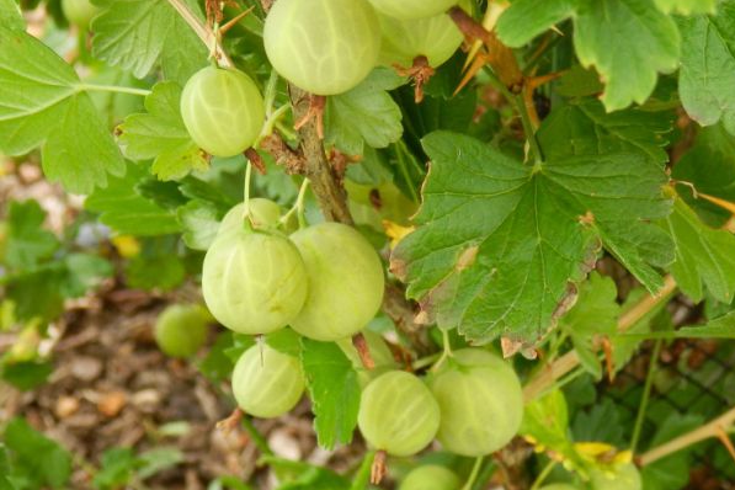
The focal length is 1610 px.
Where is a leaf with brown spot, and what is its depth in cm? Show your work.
Location: (525, 234)
Edge pixels: (392, 264), (670, 204)
Size in pixels = sqrt((670 - 392)^2 + (264 - 204)^2) = 284 px
True size: about 4.5 cm
Depth = focal length * true size / size in pixels = 1610 * 4.5 / 284 = 25.5 cm
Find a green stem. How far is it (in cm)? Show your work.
Location: (645, 395)
Edge pixels: (632, 452), (658, 339)
Size in pixels = sqrt((658 - 632)^2 + (452 - 339)^2) = 116 px
True size: about 2.5 cm
Depth = focal length * true size / size in pixels = 1610 * 2.5 / 116 = 34.7 cm
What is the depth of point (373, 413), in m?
0.28
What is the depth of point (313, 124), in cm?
25.4
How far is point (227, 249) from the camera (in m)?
0.25
